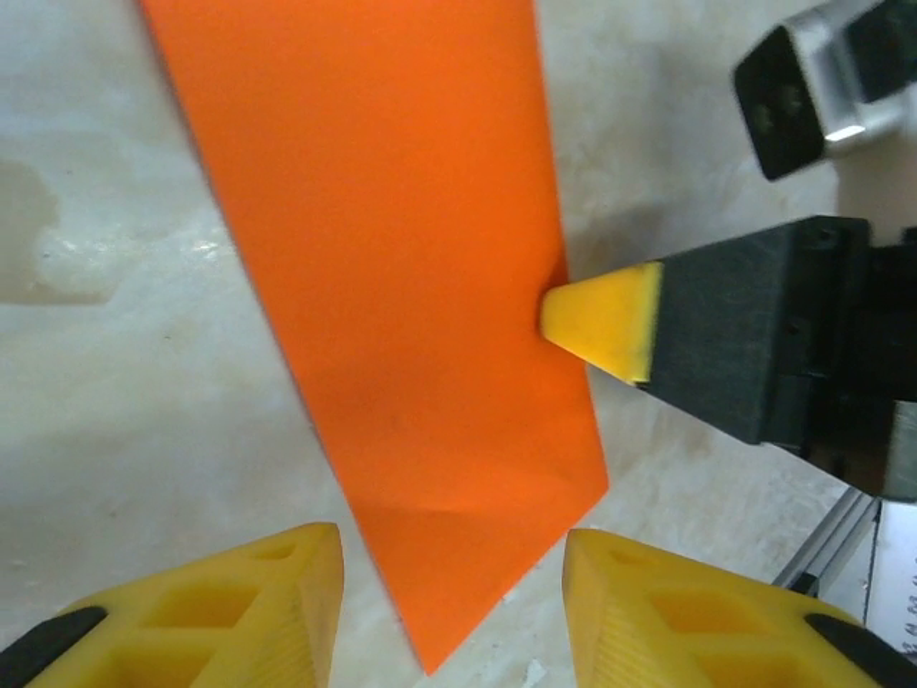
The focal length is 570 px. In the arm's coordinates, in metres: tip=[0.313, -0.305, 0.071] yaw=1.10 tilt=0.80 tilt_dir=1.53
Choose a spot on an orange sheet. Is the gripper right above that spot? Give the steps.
Orange sheet: at (370, 132)
Going straight down, the gripper lands at: (299, 468)
Gap right in the picture ~ 0.019 m
Gap up in the picture ~ 0.078 m
Picture right, in the arm's axes = (cos(yaw), sin(yaw)) = (cos(1.10), sin(1.10)) = (0.454, 0.891)
Picture up, in the arm's axes = (-sin(yaw), cos(yaw)) = (-0.891, 0.454)
Move = gap right * picture right + gap up * picture up = 0.019 * (0.454, 0.891) + 0.078 * (-0.891, 0.454) = (-0.061, 0.052) m
New position = tip + move = (0.313, -0.305) + (-0.061, 0.052) = (0.252, -0.253) m
Distance to move = sqrt((-0.061)**2 + 0.052**2) = 0.080 m
Lined up (within 0.02 m)? 0.080 >= 0.02, so no
